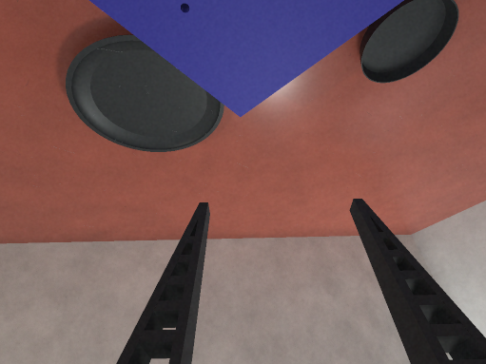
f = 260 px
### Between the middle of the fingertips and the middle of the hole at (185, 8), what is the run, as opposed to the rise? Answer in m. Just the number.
0.058

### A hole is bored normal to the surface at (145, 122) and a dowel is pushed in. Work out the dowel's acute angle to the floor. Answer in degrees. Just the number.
90

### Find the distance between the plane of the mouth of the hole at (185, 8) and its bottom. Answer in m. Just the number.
0.004

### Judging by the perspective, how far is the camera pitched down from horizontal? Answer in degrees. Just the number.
31

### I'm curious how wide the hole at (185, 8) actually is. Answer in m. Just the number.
0.005

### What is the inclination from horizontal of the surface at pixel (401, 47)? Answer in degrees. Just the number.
0

